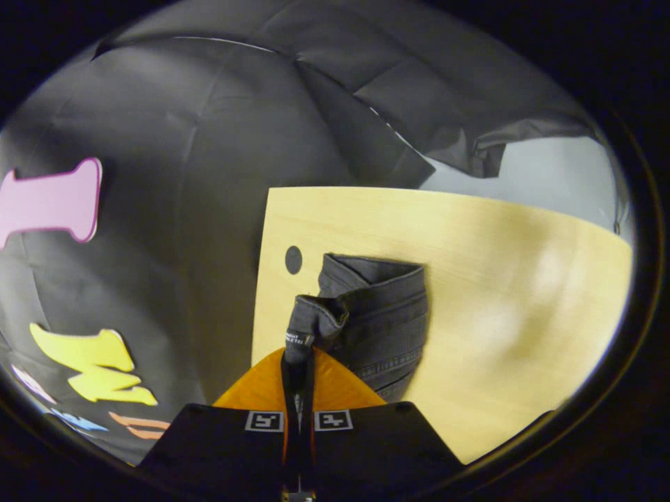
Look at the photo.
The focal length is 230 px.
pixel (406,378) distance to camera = 211 millimetres
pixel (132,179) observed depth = 285 millimetres
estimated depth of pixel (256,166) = 462 millimetres
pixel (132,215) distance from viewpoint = 299 millimetres
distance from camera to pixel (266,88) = 370 millimetres
